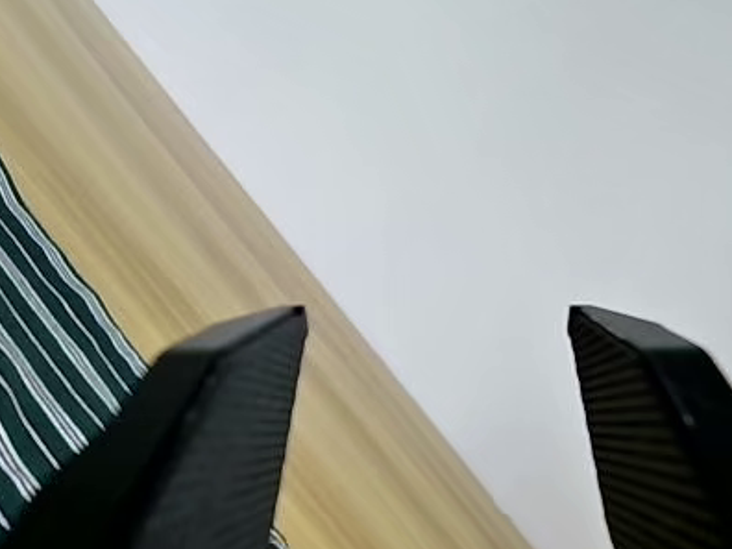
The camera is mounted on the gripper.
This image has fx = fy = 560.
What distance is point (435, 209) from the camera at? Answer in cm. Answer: 62.2 cm
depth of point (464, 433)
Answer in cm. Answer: 65.7 cm
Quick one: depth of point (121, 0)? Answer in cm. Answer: 61.5 cm
